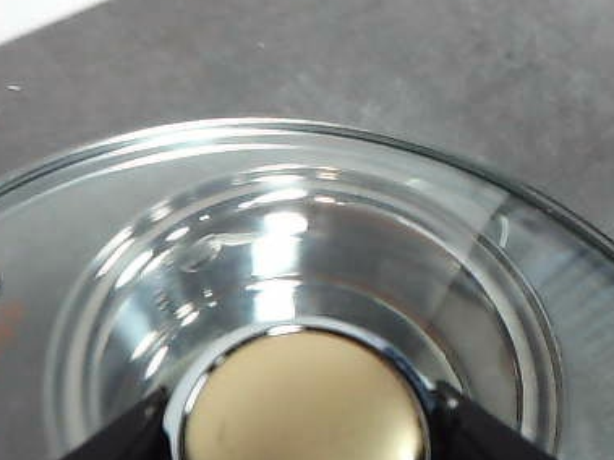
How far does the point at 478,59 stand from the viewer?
2.246 feet

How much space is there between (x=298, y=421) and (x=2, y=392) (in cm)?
12.5

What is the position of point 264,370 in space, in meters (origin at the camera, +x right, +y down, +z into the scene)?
(-0.006, 0.022, 0.112)

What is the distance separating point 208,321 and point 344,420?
0.358ft

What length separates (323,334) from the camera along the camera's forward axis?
0.382 ft

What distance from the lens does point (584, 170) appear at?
60.7cm

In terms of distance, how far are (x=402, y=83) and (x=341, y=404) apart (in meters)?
0.579

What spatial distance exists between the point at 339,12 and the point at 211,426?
0.660 m

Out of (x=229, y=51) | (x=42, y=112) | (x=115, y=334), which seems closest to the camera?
(x=115, y=334)

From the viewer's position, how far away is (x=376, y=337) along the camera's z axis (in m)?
0.116

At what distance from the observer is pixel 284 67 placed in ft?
2.188

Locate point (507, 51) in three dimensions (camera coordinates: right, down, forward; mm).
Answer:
(186, -166, 693)

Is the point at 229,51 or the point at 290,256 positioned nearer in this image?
the point at 290,256

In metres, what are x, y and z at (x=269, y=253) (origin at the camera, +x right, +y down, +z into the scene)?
(-0.011, 0.007, 0.217)

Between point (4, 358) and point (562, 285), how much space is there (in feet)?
0.519

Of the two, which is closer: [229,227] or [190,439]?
[190,439]

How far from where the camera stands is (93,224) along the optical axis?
20.7 centimetres

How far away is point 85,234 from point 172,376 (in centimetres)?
4.7

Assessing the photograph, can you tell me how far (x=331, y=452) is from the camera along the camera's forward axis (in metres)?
0.103

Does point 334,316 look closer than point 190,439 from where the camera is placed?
No

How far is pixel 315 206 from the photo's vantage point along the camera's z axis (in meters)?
0.215

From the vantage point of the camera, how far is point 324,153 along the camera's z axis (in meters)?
0.218

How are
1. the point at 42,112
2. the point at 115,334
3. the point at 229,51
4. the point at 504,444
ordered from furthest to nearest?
the point at 229,51 → the point at 42,112 → the point at 115,334 → the point at 504,444
